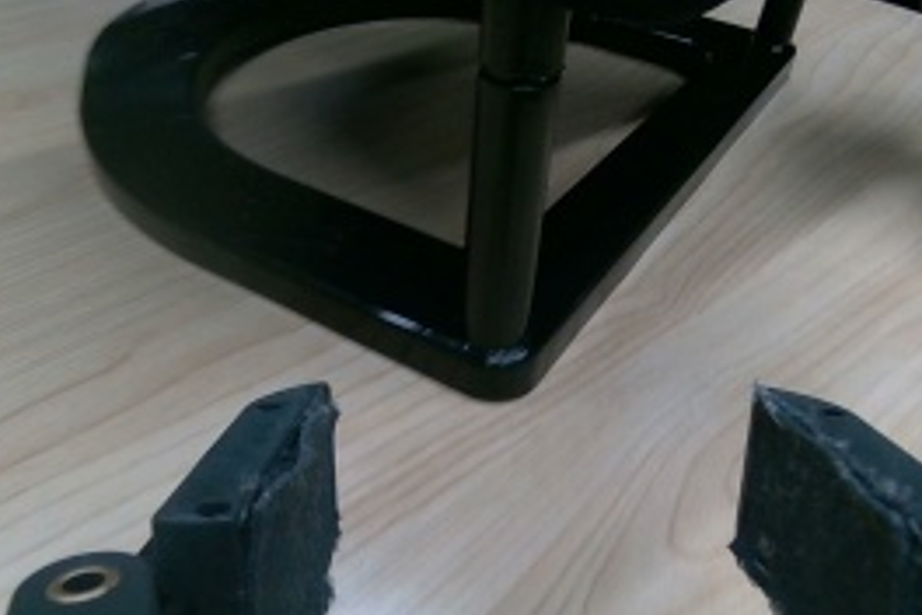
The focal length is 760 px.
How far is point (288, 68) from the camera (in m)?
0.310
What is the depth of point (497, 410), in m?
0.183
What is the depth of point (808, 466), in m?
0.083
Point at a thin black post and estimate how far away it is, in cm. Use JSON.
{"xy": [525, 22], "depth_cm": 14.1}
